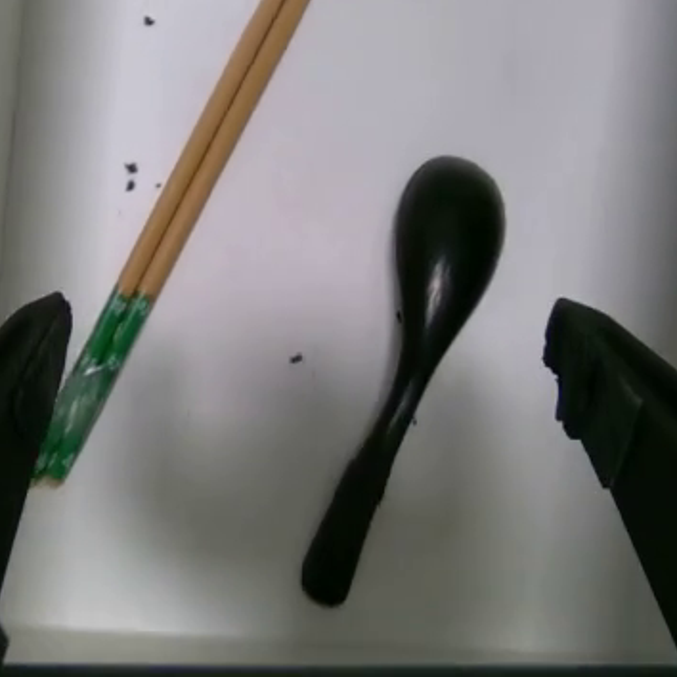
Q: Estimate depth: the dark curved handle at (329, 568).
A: About 22 cm from the camera.
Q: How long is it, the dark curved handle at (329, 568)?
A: 6 cm or so.
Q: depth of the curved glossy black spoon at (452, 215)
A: It's roughly 20 cm from the lens.
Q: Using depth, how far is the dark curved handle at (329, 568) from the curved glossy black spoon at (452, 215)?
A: Approximately 13 cm.
